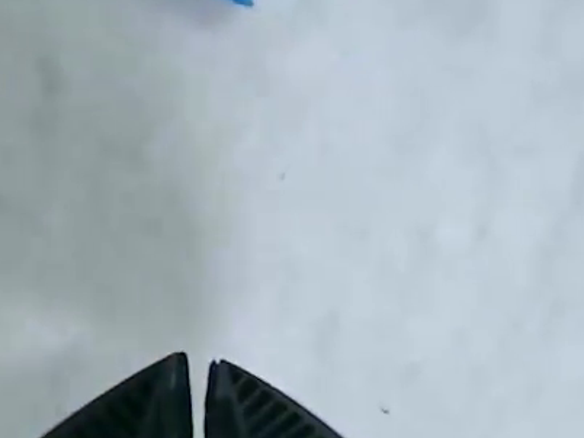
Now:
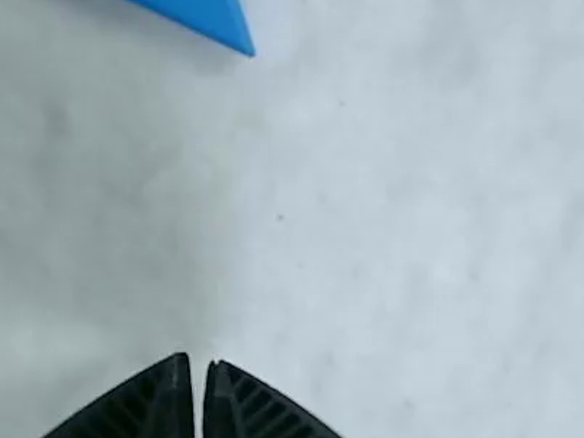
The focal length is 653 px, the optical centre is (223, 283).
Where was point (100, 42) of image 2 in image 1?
out of view
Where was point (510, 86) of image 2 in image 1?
[517, 35]
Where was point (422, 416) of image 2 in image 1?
[427, 378]
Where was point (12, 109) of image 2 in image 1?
[6, 68]
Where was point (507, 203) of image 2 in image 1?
[514, 158]
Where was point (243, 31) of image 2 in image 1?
out of view
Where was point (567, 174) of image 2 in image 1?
[576, 127]
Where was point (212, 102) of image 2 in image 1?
[211, 57]
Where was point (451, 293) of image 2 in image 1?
[456, 252]
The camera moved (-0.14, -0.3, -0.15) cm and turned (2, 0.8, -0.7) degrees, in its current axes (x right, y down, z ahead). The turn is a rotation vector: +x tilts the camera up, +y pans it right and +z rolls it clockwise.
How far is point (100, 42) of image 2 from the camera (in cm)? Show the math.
Match in image 1: out of view, so can't triangulate
Depth by eye ≈ 11.1 cm
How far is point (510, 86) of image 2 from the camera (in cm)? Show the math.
Match in image 1: (517, 35)
Lens distortion: small
Corrected for the turn = (517, 35) rotated by (-2, -0.8, 0.7) degrees = (505, 66)
Disparity in y = 66 − 86 = -20 px
Pixels from centre = 66 − 283 = -217 px
Depth = (focal length × move down − pixels from centre × move ahead) / disparity = (653 × (-0.3) − (-217) × (-0.15)) / (-20) = (-195.9 − 32.55) / (-20) = -228.45 / (-20) = 11.4 cm
